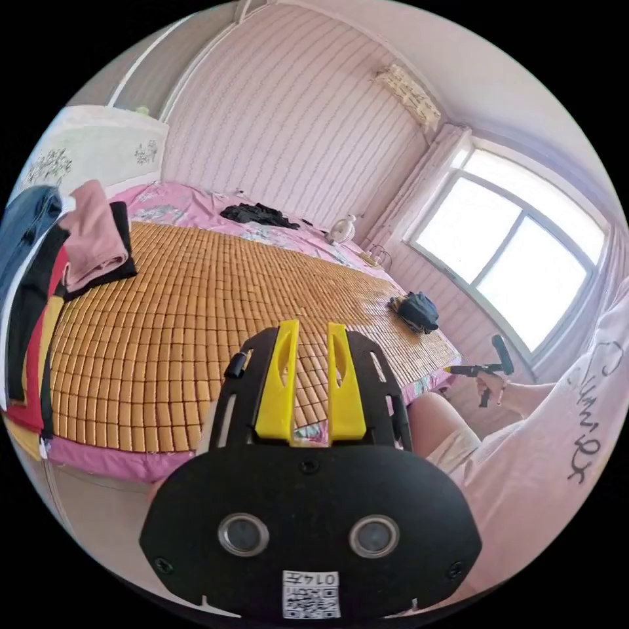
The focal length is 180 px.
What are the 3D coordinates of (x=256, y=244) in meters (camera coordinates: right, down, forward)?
(-0.311, -0.397, 0.879)

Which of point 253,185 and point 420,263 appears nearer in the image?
point 253,185

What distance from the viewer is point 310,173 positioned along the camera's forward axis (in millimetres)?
1670

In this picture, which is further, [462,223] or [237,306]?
[462,223]

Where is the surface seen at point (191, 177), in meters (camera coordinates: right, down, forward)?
(-1.220, -1.400, 1.212)

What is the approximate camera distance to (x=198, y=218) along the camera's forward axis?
0.805m

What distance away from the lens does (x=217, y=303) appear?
468 mm

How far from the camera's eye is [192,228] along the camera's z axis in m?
0.693

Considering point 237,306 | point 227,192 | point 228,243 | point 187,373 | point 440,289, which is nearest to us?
point 187,373

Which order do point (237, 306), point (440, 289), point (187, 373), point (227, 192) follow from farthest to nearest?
point (440, 289)
point (227, 192)
point (237, 306)
point (187, 373)

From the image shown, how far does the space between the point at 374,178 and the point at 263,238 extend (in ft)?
6.472

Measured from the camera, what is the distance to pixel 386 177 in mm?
1928

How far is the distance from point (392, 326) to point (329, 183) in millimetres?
1894

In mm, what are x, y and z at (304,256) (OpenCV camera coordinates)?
(-67, -374, 1035)

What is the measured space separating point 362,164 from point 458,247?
1.556 meters

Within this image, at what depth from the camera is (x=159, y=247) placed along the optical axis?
497mm

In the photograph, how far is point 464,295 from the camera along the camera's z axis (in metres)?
1.641

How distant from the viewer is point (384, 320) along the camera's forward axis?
0.925 metres

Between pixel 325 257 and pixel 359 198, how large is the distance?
154.1cm

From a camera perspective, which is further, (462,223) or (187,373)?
(462,223)

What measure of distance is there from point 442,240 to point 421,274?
0.570 meters

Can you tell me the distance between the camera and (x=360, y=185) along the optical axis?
1.943 metres

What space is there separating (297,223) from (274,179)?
64.2cm
